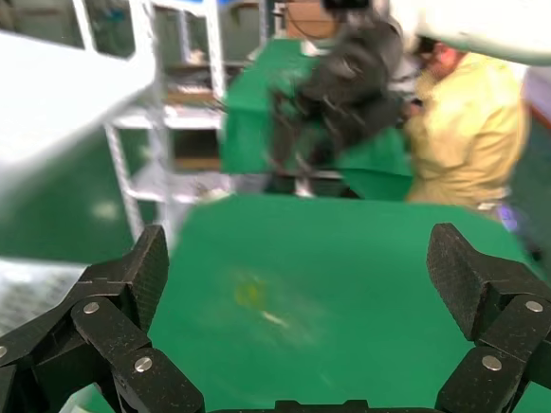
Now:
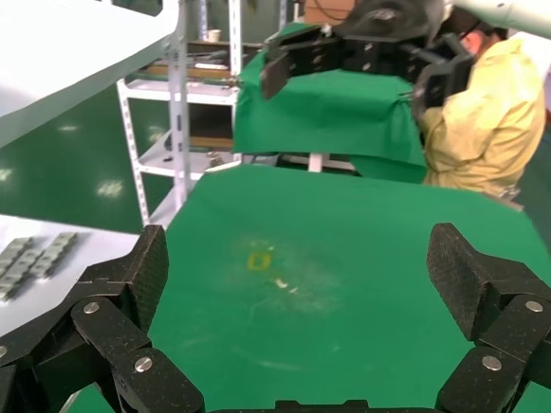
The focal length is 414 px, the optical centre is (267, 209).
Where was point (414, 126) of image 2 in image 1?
[398, 137]
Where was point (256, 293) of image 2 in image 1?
[248, 329]
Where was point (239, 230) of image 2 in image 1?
[229, 265]
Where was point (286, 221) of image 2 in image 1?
[274, 252]
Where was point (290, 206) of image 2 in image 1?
[277, 236]
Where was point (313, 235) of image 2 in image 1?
[301, 264]
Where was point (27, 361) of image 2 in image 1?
on the gripper
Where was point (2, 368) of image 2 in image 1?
on the gripper
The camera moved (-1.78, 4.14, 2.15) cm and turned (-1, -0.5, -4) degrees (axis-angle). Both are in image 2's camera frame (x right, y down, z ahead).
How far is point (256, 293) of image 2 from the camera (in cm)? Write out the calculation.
In image 1: (248, 329)
Lens distortion: small
With the camera's turn undone = (248, 329) rotated by (1, 0.5, 4) degrees = (244, 320)
Disparity in y = 320 - 293 = 27 px
Pixels from centre = 320 - 209 = 111 px
Depth = (focal length × move down - pixels from centre × move ahead) / disparity = (414 × 4.14 - 111 × 2.15) / 27 = (1713.96 - 238.65) / 27 = 1475.31 / 27 = 54.6 cm
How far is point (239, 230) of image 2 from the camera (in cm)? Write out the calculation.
In image 1: (229, 265)
Lens distortion: small
With the camera's turn undone = (229, 265) rotated by (1, 0.5, 4) degrees = (229, 255)
Disparity in y = 255 - 230 = 25 px
Pixels from centre = 255 - 209 = 46 px
Depth = (focal length × move down - pixels from centre × move ahead) / disparity = (414 × 4.14 - 46 × 2.15) / 25 = (1713.96 - 98.9) / 25 = 1615.06 / 25 = 64.6 cm
